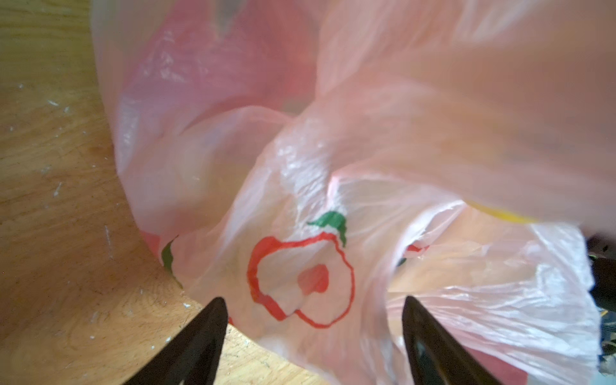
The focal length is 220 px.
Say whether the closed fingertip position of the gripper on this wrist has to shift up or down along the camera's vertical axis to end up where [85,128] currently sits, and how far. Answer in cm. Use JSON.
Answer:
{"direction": "up", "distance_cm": 8.7}

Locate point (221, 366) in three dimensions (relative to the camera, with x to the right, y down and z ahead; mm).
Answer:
(-69, 128, 163)

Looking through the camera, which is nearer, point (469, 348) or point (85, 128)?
point (469, 348)

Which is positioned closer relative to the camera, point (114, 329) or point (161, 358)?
point (161, 358)

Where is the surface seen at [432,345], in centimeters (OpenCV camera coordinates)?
(4.0, 5.0, 7.2)

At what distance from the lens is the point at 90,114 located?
0.147m

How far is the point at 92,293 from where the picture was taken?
142mm

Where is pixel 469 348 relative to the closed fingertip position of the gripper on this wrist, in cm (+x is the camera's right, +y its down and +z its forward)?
(8.5, 3.2, 2.2)

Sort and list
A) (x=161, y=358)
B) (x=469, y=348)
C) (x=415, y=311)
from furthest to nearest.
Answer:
(x=469, y=348) > (x=415, y=311) > (x=161, y=358)

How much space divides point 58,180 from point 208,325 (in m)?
0.150

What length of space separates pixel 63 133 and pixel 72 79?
0.034 metres

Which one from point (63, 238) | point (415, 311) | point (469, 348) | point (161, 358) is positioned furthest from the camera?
point (63, 238)

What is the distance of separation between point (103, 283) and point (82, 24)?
0.166 meters

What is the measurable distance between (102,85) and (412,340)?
231 millimetres

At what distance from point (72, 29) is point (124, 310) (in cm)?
18.2

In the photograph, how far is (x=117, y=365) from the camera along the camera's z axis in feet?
0.473

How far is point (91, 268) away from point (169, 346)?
129 mm

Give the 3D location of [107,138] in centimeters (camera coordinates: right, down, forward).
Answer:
(-14.2, -3.0, 14.9)

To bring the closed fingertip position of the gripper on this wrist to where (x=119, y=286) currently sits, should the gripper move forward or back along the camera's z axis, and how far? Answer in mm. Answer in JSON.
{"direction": "forward", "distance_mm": 53}

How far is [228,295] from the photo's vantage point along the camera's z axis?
113mm

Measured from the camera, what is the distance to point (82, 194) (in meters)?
0.143

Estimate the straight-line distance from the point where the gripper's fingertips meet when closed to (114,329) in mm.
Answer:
147

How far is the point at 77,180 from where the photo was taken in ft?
0.468

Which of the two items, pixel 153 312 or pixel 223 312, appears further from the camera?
pixel 153 312

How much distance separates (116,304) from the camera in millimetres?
146

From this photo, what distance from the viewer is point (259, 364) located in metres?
0.171

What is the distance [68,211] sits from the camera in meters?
0.141
